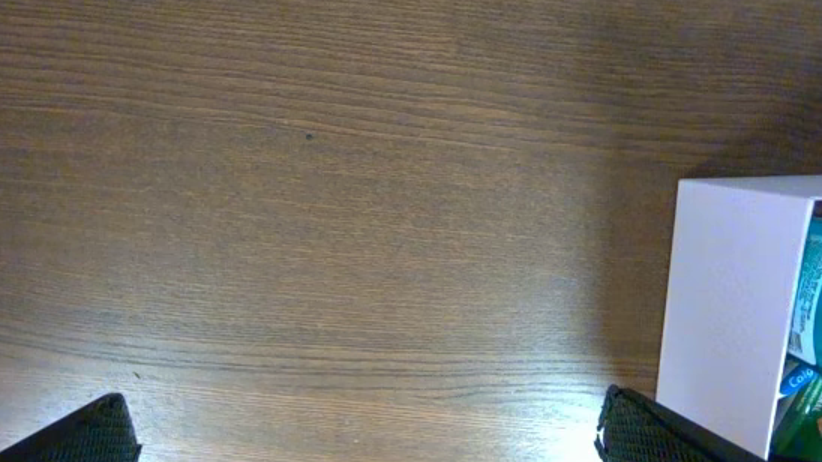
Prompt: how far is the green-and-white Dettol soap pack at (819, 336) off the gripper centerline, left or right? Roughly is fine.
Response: 8in right

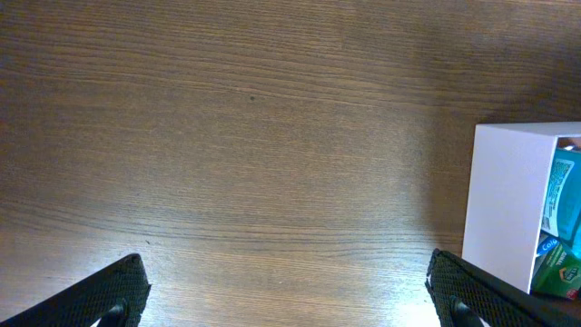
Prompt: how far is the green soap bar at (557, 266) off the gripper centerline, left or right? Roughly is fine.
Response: 11in right

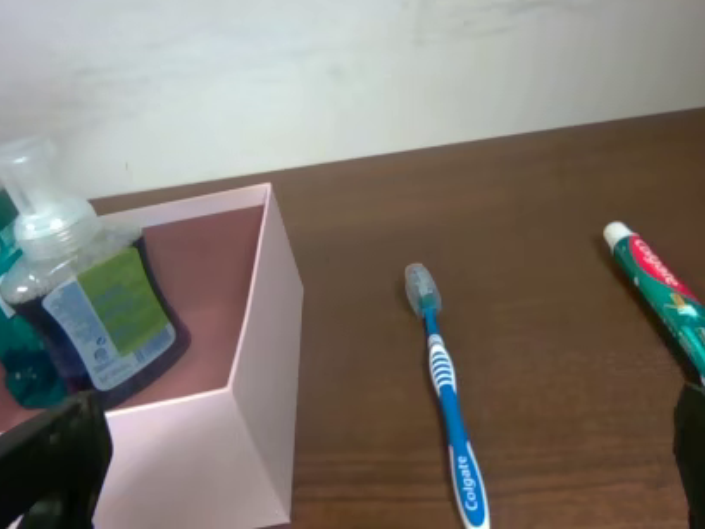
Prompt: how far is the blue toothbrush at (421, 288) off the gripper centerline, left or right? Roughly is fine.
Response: 1in right

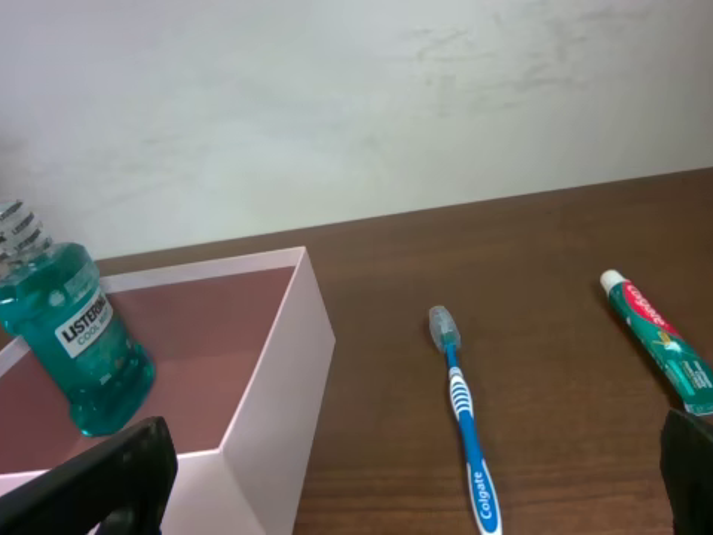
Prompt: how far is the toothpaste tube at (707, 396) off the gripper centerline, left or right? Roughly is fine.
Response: 7in right

